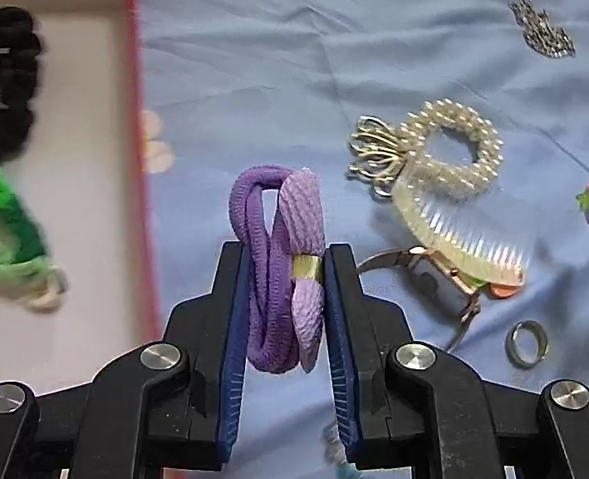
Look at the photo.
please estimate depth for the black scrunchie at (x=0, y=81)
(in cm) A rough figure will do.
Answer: about 19 centimeters
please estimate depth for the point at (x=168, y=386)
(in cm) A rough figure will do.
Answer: about 8 centimeters
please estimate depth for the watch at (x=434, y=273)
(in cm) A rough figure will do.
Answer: about 23 centimeters
